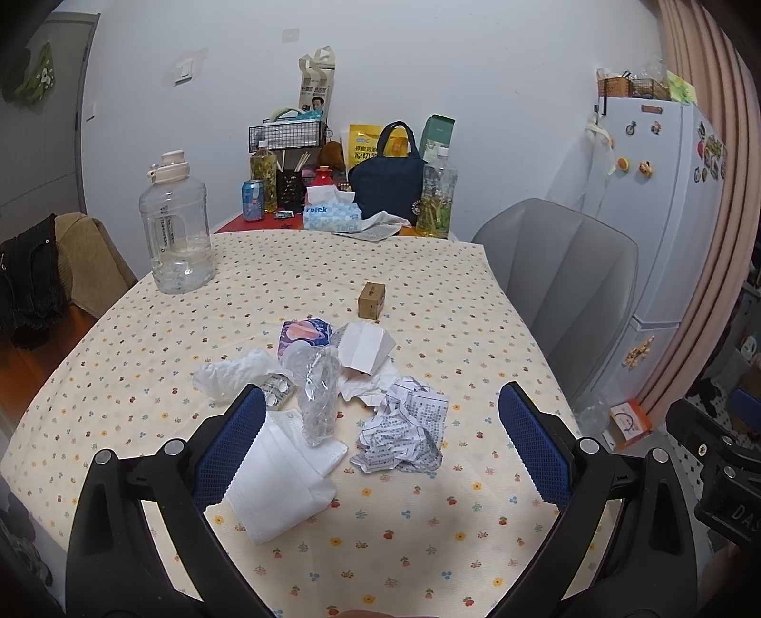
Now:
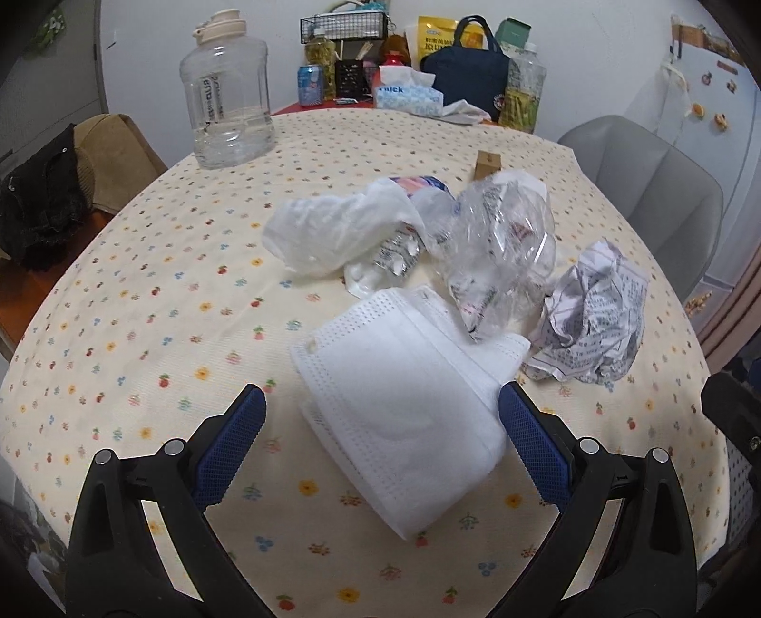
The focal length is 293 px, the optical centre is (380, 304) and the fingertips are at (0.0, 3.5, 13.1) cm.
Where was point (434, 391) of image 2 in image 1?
[277, 481]
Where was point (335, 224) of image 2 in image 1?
[231, 377]
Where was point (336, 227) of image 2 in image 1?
[232, 379]
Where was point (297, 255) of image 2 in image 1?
[213, 392]
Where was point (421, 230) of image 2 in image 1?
[288, 374]
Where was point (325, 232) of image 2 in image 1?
[226, 381]
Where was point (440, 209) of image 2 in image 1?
[303, 358]
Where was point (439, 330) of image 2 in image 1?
[291, 441]
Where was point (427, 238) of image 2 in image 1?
[293, 379]
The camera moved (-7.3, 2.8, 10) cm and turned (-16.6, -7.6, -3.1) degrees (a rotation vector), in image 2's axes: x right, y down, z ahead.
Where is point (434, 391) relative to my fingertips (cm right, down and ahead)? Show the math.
In image 1: (277, 481)
Lens distortion: too large to triangulate
Estimated depth ≈ 11.1 cm
Right of the camera = (x - centre x) * depth / focal length = (434 - 380) * 11.1 / 293 = 2.0 cm
Down from the camera = (y - centre y) * depth / focal length = (391 - 304) * 11.1 / 293 = 3.3 cm
From the fingertips = (right, down, depth) - fingertips = (2.0, 3.3, 11.1) - (0.0, 3.5, 13.1) = (2.0, -0.2, -2.0) cm
Between the fingers? maybe
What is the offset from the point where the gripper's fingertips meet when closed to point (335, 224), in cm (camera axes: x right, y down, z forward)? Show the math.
In image 1: (231, 377)
Lens distortion: too large to triangulate
Estimated depth ≈ 13.7 cm
Right of the camera ≈ -2.2 cm
Down from the camera ≈ -3.9 cm
From the fingertips = (right, down, depth) - fingertips = (-2.2, -3.9, 13.7) - (0.0, 3.5, 13.1) = (-2.2, -7.4, 0.6) cm
Between the fingers? no
